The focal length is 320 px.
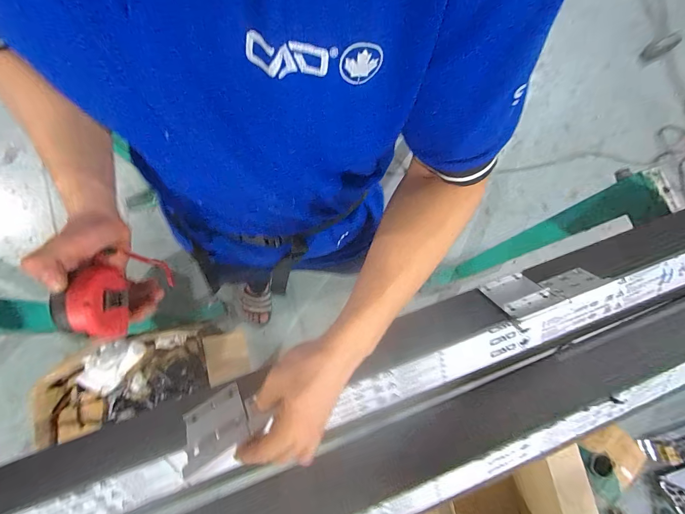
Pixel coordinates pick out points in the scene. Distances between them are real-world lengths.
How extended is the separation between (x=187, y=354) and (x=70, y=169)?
31.72 inches

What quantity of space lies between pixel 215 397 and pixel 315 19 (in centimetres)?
40.3

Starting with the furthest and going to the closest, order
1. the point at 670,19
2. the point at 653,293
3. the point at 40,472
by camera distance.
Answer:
the point at 670,19 > the point at 40,472 > the point at 653,293

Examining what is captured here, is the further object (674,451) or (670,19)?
(670,19)

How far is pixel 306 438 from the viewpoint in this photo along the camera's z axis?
0.32m

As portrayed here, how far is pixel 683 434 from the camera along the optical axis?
1.08m

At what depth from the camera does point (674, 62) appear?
1.53m

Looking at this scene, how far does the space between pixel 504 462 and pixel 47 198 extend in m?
1.82

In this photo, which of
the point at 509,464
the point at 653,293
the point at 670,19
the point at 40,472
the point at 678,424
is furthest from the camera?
the point at 670,19

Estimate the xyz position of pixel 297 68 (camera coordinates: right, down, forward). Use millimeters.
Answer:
(-27, -115, 197)

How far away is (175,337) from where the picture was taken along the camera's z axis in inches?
40.83

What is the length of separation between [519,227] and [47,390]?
1904mm

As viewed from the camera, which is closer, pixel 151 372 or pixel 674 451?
pixel 151 372

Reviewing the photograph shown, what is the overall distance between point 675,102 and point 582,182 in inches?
25.25

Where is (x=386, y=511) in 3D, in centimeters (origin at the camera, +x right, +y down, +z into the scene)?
(5.1, 29.4, 37.3)

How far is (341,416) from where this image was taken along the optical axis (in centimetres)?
40.3

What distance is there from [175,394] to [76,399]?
33.4cm

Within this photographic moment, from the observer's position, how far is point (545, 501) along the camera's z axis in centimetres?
100.3

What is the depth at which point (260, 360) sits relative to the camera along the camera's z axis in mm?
1248

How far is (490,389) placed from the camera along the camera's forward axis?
65.6 cm

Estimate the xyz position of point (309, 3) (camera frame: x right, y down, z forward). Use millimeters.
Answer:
(-17, -132, 169)

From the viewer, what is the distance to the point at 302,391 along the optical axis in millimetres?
309
